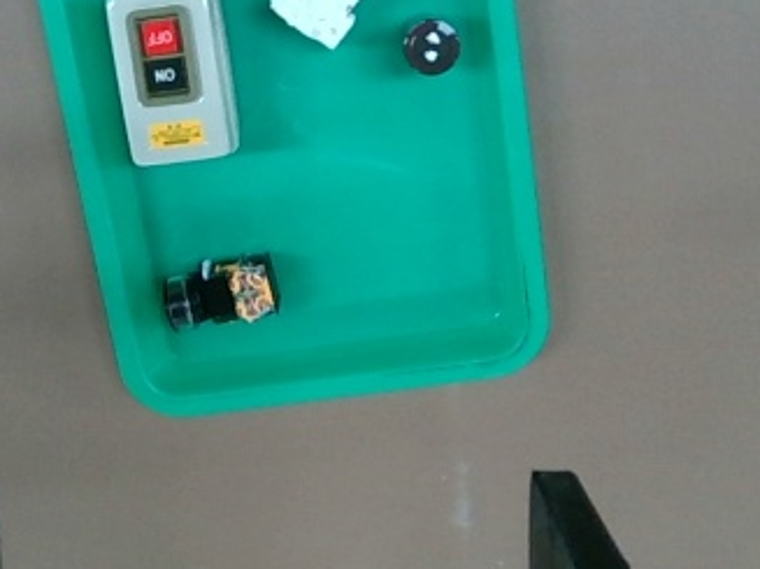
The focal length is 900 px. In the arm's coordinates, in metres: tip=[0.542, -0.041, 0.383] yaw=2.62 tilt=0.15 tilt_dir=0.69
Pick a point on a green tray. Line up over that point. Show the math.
Green tray: pixel (382, 177)
Where the gripper would land: (341, 111)
Offset right in the picture ≈ 0.025 m
Offset up in the picture ≈ -0.041 m
Picture right, in the arm's axes = (cos(yaw), sin(yaw)) = (cos(2.62), sin(2.62)) = (-0.867, 0.498)
Picture up, in the arm's axes = (-sin(yaw), cos(yaw)) = (-0.498, -0.867)
Move = offset right × picture right + offset up × picture up = 0.025 × (-0.867, 0.498) + (-0.041) × (-0.498, -0.867) = (-0.001, 0.048) m
New position = tip + move = (0.542, -0.041) + (-0.001, 0.048) = (0.541, 0.007) m
Length of the move = √((-0.001)² + 0.048²) = 0.048 m
Lined up already (within 0.02 m)? 0.048 ≥ 0.02, so no
